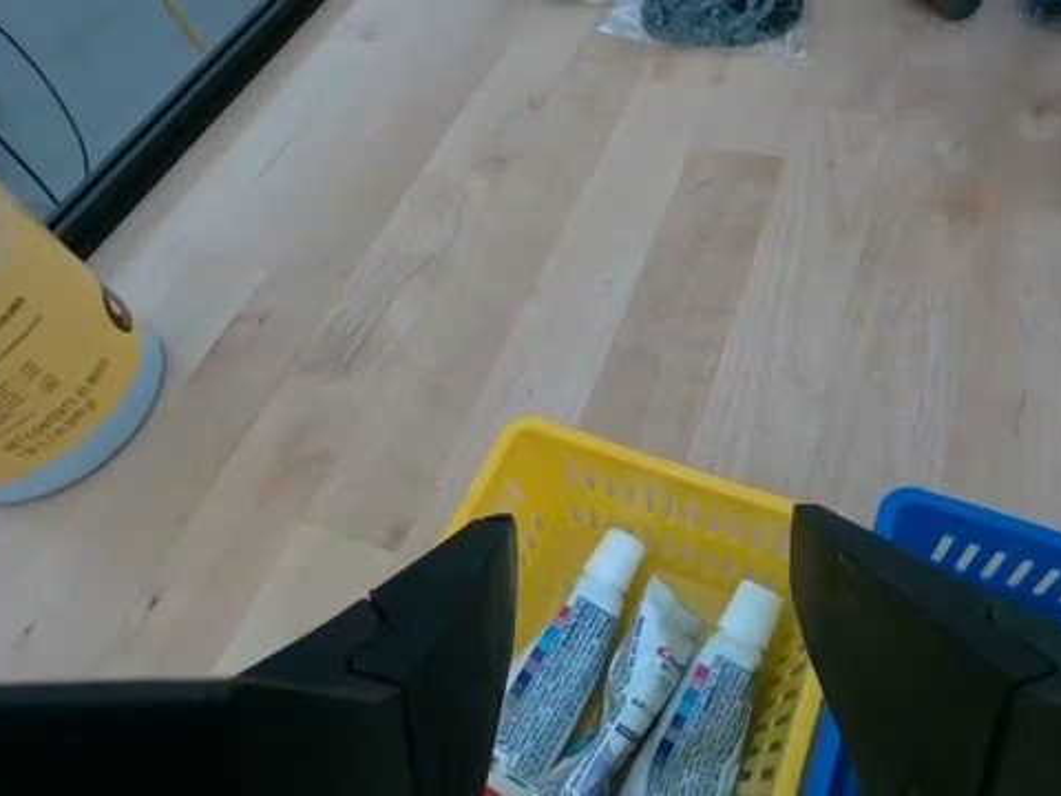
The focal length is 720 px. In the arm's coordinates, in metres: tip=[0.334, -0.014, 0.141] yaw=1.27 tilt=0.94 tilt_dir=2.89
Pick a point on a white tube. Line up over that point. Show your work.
White tube: pixel (688, 761)
Where the gripper would land: (651, 704)
Gap right in the picture: about 0.010 m
Gap up in the picture: about -0.015 m
Picture right, in the arm's axes = (cos(yaw), sin(yaw)) = (cos(1.27), sin(1.27)) = (0.296, 0.955)
Picture up, in the arm's axes = (-sin(yaw), cos(yaw)) = (-0.955, 0.296)
Move = gap right * picture right + gap up * picture up = 0.010 * (0.296, 0.955) + (-0.015) * (-0.955, 0.296) = (0.017, 0.005) m
Goal = tip + move = (0.334, -0.014) + (0.017, 0.005) = (0.351, -0.009) m
Distance to move = sqrt(0.017^2 + 0.005^2) = 0.018 m
Lined up already (within 0.02 m)? 0.018 < 0.02, so yes
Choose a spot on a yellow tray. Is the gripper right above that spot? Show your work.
Yellow tray: pixel (573, 485)
Where the gripper would land: (651, 704)
Gap right in the picture: about -0.023 m
Gap up in the picture: about 0.071 m
Picture right, in the arm's axes = (cos(yaw), sin(yaw)) = (cos(1.27), sin(1.27)) = (0.296, 0.955)
Picture up, in the arm's axes = (-sin(yaw), cos(yaw)) = (-0.955, 0.296)
Move = gap right * picture right + gap up * picture up = -0.023 * (0.296, 0.955) + 0.071 * (-0.955, 0.296) = (-0.075, -0.001) m
Goal = tip + move = (0.334, -0.014) + (-0.075, -0.001) = (0.259, -0.015) m
Distance to move = sqrt((-0.075)^2 + (-0.001)^2) = 0.075 m
Lined up (within 0.02 m)? 0.075 >= 0.02, so no
